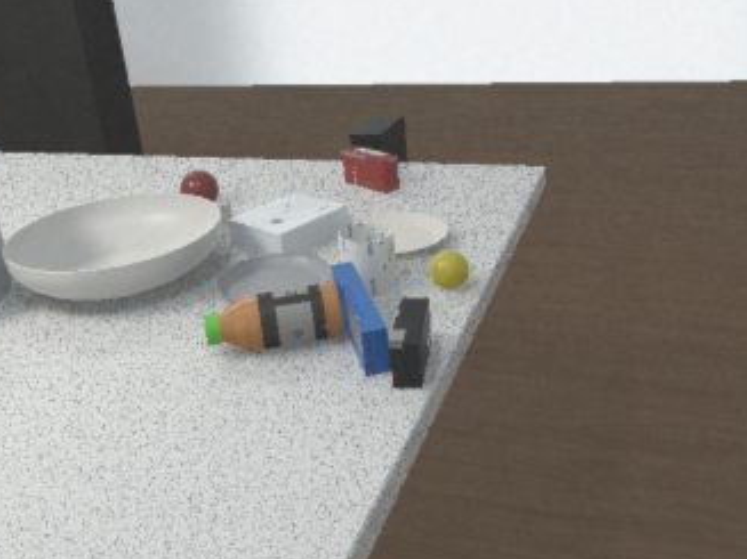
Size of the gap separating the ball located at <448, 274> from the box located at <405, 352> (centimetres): 9.5
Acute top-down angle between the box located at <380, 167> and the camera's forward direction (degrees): 40
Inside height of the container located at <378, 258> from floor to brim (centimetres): 6.1
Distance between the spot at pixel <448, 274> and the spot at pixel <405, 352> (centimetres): 18.1
